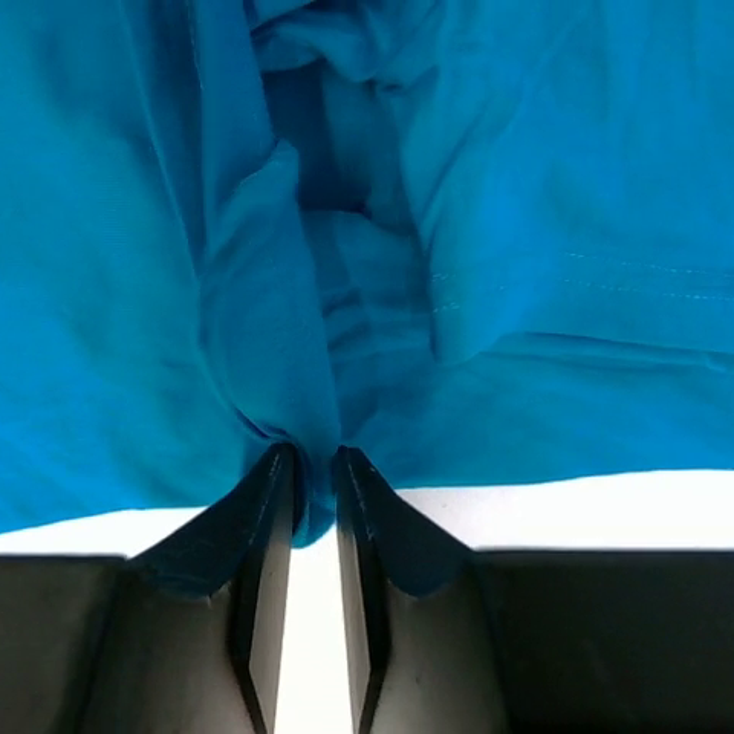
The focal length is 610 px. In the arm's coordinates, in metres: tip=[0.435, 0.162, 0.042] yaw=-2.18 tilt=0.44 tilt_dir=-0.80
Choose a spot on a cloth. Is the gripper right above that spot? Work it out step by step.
Cloth: at (477, 243)
Spot straight below the gripper: (317, 448)
Offset right in the image ≈ 0.038 m
Offset up in the image ≈ 0.049 m
Image right, in the arm's axes = (cos(yaw), sin(yaw)) = (cos(-2.18), sin(-2.18)) = (-0.572, -0.820)
Image up, in the arm's axes = (-sin(yaw), cos(yaw)) = (0.820, -0.572)
Move = offset right × image right + offset up × image up = 0.038 × (-0.572, -0.820) + 0.049 × (0.820, -0.572) = (0.018, -0.059) m
Target = tip + move = (0.435, 0.162) + (0.018, -0.059) = (0.453, 0.103) m
Distance to move = √(0.018² + (-0.059)²) = 0.062 m
Lined up (within 0.02 m)? 0.062 ≥ 0.02, so no
